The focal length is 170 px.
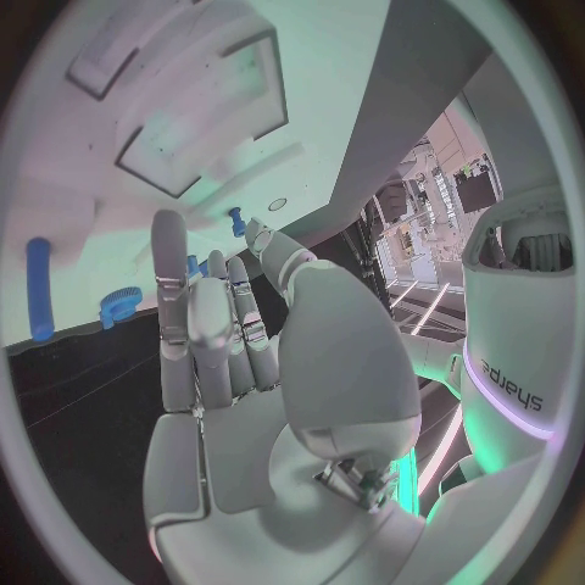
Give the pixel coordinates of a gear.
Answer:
(121, 301)

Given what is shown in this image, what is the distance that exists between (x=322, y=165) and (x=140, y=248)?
0.187 meters

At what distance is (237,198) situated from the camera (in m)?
0.131

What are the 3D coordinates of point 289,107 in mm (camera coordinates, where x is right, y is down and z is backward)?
(2, -85, -72)

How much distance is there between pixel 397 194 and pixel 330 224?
178.2 cm

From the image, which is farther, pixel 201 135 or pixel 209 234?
pixel 209 234

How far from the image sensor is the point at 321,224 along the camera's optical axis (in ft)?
1.339

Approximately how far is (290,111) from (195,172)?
0.061 m

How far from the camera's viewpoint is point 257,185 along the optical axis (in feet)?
0.424

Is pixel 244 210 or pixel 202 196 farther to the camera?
pixel 244 210

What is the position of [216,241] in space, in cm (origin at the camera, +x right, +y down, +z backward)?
(-8.7, -5.0, -19.0)

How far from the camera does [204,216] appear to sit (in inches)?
5.13

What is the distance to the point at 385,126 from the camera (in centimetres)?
11.6

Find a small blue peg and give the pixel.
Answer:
(237, 219)

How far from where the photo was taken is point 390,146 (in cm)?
15.6

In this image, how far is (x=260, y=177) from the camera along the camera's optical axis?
120 mm

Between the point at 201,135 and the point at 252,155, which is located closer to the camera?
the point at 201,135

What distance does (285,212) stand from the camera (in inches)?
8.59

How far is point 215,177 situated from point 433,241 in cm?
379.4
